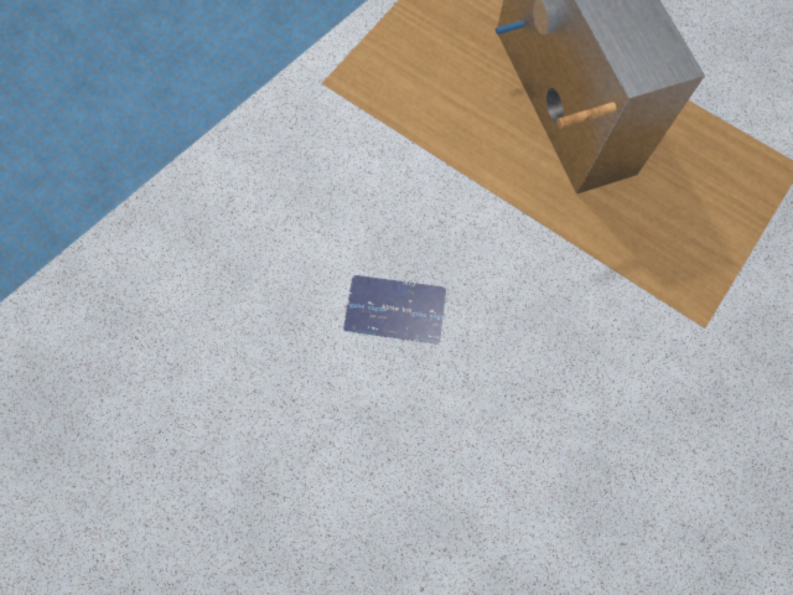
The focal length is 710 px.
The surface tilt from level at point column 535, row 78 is 90 degrees.
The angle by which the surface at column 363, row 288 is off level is 0 degrees.
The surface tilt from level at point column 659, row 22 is 0 degrees.
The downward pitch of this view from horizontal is 70 degrees.
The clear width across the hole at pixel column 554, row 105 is 1.3 inches.
